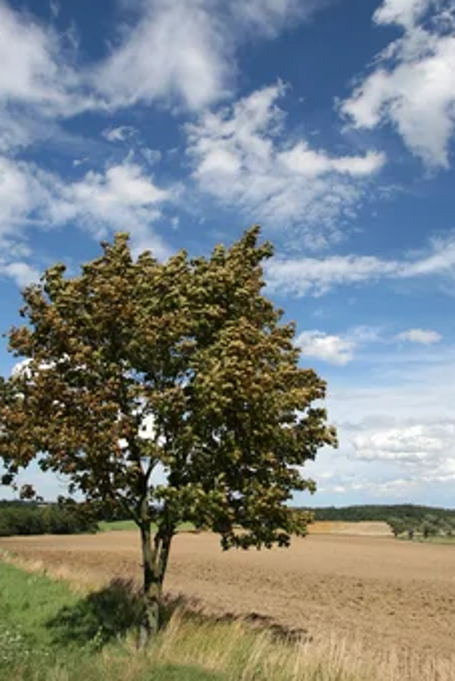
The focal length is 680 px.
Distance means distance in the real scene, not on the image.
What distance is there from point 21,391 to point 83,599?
35.3 feet

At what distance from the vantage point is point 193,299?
14.2 m

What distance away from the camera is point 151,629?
14.6 metres

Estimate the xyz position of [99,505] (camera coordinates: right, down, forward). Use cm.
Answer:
(-262, 338, 1434)

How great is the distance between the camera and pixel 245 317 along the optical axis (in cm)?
1473

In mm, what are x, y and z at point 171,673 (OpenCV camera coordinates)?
(-884, 5267, 11259)

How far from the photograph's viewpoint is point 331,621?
23.1 meters

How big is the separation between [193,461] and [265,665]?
13.3 ft

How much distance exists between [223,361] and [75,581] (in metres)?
19.8

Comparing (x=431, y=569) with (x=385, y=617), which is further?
(x=431, y=569)

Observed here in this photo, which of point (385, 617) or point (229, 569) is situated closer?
point (385, 617)

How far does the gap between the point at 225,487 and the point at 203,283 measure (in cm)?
415

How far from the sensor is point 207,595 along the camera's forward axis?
29.5 metres

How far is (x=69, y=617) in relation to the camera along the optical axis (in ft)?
65.2

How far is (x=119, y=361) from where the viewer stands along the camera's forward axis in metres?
14.4

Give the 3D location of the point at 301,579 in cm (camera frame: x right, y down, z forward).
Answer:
(431, 1386, 4077)

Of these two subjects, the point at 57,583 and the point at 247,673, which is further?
the point at 57,583

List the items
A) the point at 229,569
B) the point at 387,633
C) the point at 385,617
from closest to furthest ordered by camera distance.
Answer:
the point at 387,633 < the point at 385,617 < the point at 229,569

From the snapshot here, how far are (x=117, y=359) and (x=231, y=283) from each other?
2.88 meters

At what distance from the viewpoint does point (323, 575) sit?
1754 inches

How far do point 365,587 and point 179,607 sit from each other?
20.5 m

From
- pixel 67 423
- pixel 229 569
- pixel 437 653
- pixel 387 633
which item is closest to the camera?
pixel 67 423

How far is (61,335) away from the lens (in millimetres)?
14124
